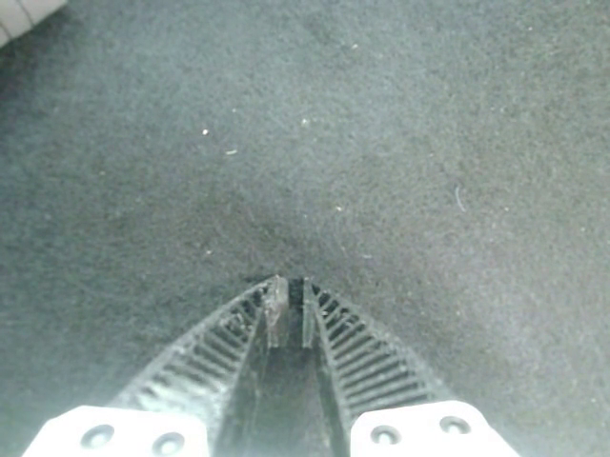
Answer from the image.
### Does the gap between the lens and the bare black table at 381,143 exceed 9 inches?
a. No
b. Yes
a. No

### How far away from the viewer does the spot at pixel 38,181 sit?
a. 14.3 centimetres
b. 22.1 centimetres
a. 14.3 centimetres

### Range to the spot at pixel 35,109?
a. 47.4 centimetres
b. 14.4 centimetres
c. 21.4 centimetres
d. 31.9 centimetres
b. 14.4 centimetres

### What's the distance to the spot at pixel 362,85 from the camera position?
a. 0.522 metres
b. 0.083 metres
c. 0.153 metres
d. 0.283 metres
c. 0.153 metres

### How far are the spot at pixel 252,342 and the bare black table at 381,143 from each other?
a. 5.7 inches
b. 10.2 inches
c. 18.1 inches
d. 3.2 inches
d. 3.2 inches

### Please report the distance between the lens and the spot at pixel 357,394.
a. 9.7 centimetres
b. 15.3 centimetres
a. 9.7 centimetres

